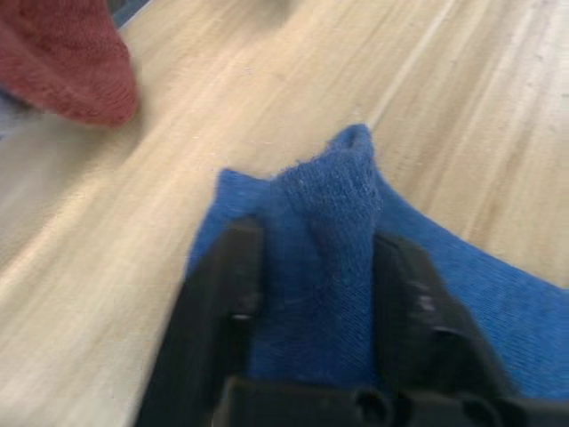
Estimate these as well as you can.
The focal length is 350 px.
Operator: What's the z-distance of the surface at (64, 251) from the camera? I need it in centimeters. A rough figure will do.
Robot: 12
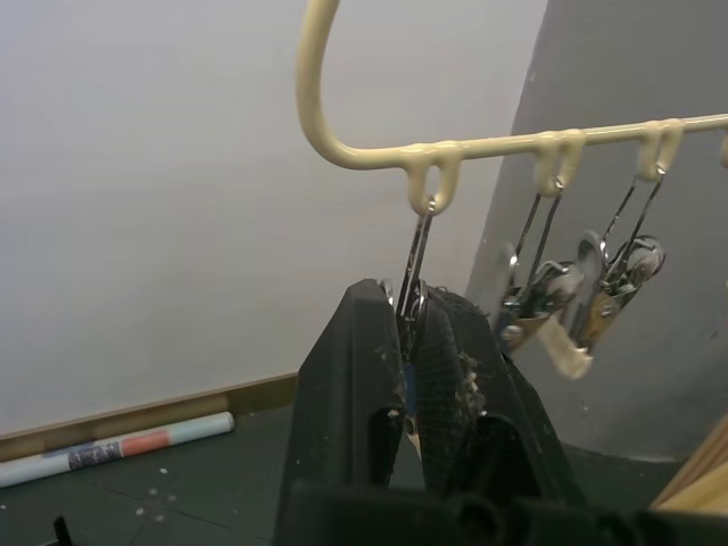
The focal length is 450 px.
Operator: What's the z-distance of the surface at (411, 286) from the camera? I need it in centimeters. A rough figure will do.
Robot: 10
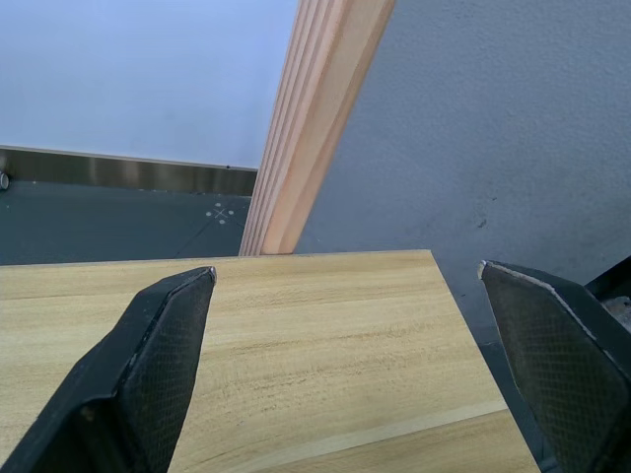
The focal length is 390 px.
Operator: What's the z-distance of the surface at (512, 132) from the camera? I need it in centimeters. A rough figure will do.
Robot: 51
